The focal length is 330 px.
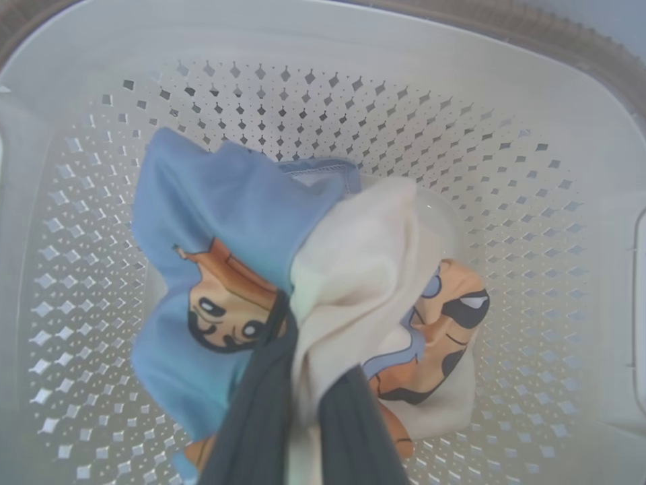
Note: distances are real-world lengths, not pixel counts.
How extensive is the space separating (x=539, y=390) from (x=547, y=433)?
2.1 cm

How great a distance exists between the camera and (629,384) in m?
0.14

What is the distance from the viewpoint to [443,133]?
0.20m

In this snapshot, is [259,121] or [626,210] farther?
[259,121]

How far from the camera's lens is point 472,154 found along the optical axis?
203 mm

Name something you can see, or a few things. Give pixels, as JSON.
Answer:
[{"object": "clothes", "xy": [352, 269]}]

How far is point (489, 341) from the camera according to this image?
8.21 inches

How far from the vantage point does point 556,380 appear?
0.17 meters

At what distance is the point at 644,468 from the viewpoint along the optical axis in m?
0.12

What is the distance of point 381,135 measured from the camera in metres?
0.21

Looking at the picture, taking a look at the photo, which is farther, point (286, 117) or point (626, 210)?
point (286, 117)

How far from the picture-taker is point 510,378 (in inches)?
7.56

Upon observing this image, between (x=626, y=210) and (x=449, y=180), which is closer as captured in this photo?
(x=626, y=210)

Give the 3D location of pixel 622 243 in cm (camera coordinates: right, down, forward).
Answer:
(13.1, 0.1, 14.3)

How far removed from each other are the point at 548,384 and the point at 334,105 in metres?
0.19

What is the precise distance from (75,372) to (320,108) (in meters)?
0.20

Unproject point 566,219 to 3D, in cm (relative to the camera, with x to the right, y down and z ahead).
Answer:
(12.3, -1.1, 16.8)

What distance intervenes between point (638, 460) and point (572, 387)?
38 mm
